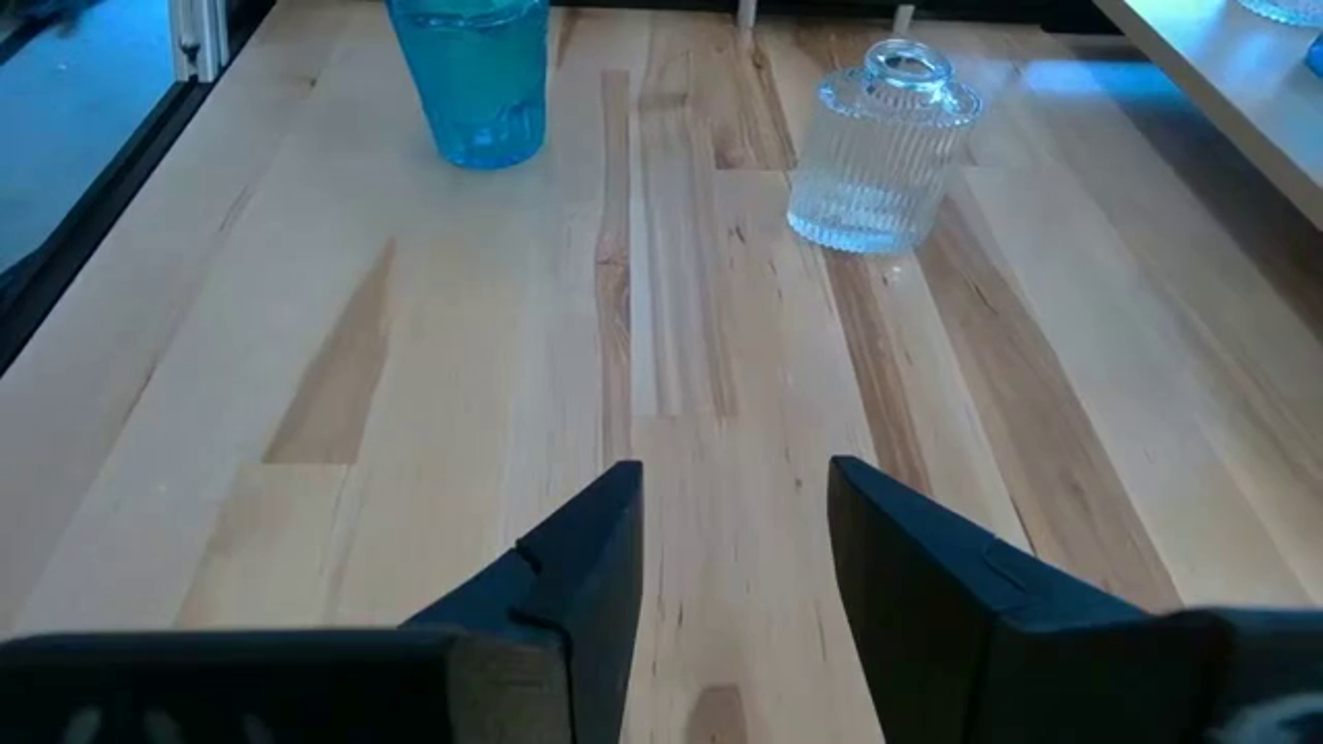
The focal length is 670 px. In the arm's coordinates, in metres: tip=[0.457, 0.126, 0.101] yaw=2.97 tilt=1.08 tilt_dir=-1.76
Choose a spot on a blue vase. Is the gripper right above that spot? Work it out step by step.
Blue vase: at (470, 40)
Going straight down, the gripper lands at: (700, 683)
Error right in the picture ≈ -0.096 m
Error up in the picture ≈ 0.232 m
Picture right, in the arm's axes = (cos(yaw), sin(yaw)) = (cos(2.97), sin(2.97)) = (-0.985, 0.171)
Picture up, in the arm's axes = (-sin(yaw), cos(yaw)) = (-0.171, -0.985)
Move = error right · picture right + error up · picture up = -0.096 · (-0.985, 0.171) + 0.232 · (-0.171, -0.985) = (0.055, -0.245) m
New position = tip + move = (0.457, 0.126) + (0.055, -0.245) = (0.512, -0.119) m
Length of the move = √(0.055² + (-0.245)²) = 0.251 m
Lined up (within 0.02 m)? 0.251 ≥ 0.02, so no
